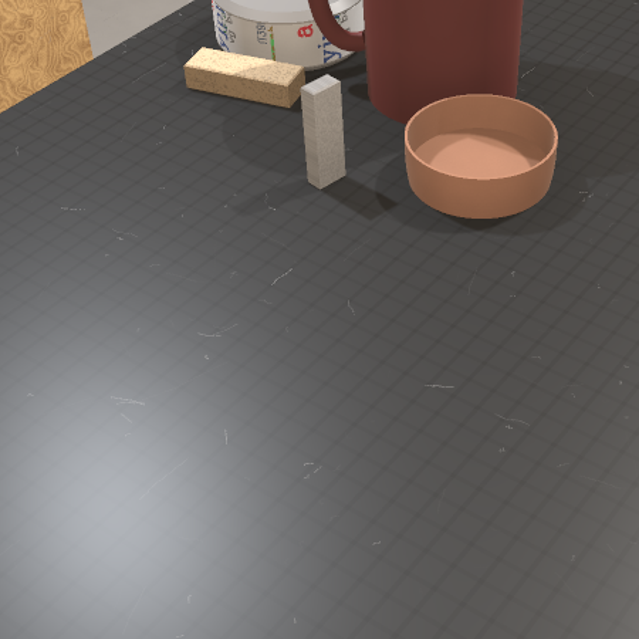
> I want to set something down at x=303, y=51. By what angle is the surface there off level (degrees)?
90
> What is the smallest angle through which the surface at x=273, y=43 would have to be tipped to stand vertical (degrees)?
0
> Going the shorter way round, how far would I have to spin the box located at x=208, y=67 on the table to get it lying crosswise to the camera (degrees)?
24
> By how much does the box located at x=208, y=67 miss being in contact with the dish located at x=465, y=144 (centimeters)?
7.6
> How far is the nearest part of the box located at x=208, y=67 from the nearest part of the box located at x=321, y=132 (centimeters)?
5.9
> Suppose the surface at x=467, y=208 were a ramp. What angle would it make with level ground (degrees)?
83
